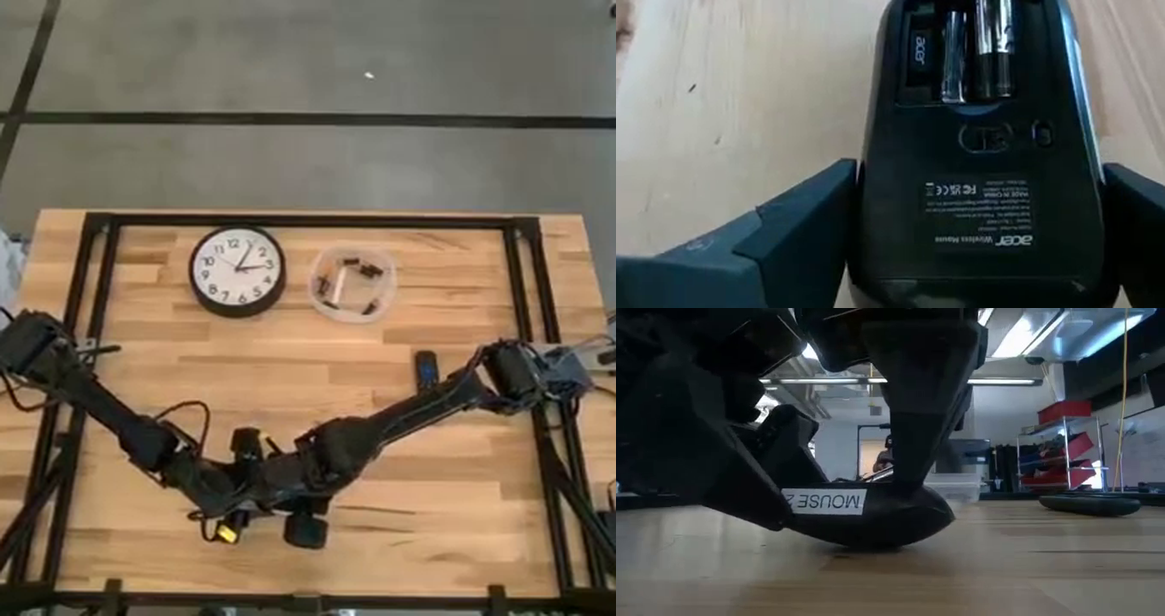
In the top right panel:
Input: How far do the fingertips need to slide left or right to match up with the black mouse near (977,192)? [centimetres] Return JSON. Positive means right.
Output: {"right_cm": -0.2}
